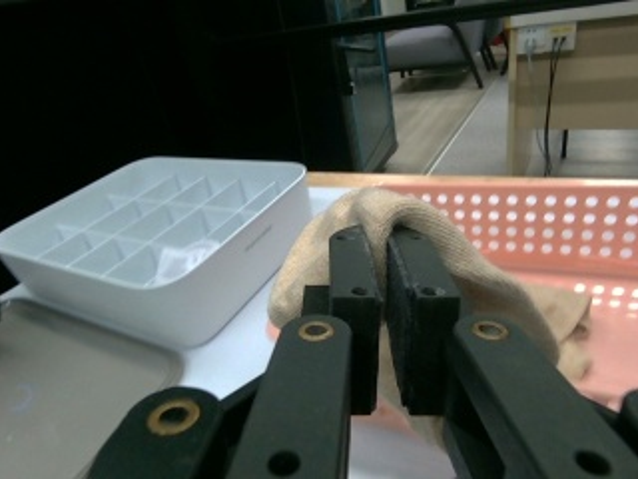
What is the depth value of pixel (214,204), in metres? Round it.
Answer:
0.54 metres.
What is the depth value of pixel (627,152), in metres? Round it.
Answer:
1.90 metres.
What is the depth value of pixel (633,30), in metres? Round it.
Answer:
1.20 metres.
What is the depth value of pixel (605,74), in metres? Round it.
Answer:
1.29 metres.
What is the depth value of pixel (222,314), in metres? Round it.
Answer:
0.40 metres.
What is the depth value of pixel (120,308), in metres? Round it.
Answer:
0.40 metres.
